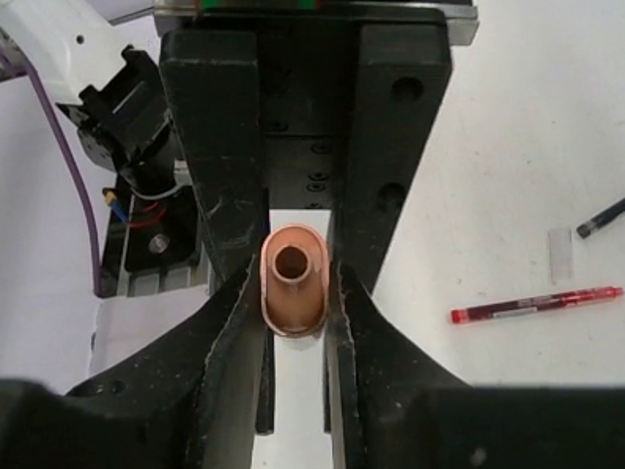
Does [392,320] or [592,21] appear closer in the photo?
[392,320]

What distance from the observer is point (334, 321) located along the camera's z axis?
109 mm

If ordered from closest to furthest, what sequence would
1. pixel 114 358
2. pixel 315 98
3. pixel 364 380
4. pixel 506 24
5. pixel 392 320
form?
pixel 364 380
pixel 315 98
pixel 392 320
pixel 114 358
pixel 506 24

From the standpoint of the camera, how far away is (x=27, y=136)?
72.2cm

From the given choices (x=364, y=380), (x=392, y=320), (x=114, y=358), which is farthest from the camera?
(x=114, y=358)

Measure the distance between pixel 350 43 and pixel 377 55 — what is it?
12 millimetres

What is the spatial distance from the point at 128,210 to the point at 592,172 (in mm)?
408

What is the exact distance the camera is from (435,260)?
1.555ft

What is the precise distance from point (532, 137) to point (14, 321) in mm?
487

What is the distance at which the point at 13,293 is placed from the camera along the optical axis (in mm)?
589

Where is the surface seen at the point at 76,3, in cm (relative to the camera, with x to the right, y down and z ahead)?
(-17.3, -16.9, 44.7)

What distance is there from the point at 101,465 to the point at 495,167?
19.53 inches

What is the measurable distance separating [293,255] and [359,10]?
5.9cm

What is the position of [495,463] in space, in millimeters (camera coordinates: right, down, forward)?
(10, 12, 32)

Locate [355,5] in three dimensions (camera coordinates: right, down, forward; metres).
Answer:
(0.010, -0.053, 0.141)

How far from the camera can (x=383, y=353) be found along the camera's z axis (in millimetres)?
92

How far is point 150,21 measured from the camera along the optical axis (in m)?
0.77

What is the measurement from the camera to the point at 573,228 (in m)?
0.45

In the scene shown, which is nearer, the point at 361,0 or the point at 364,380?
the point at 364,380

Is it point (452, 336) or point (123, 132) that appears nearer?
point (452, 336)

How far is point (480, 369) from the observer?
0.42 meters

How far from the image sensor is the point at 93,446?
0.04 metres

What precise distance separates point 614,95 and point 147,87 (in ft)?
1.27
